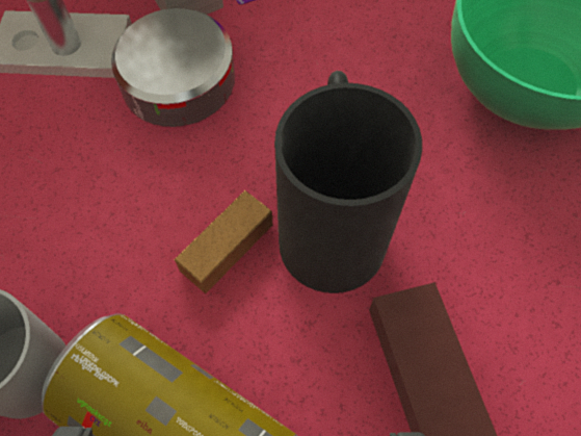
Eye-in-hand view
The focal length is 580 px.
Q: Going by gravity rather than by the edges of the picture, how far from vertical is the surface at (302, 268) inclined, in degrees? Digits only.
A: 0
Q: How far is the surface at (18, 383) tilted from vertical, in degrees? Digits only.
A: 1
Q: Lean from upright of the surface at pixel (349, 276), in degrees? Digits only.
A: 0
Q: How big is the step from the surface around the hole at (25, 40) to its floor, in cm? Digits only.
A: 0.5
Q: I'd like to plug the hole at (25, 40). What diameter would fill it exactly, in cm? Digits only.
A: 2.1
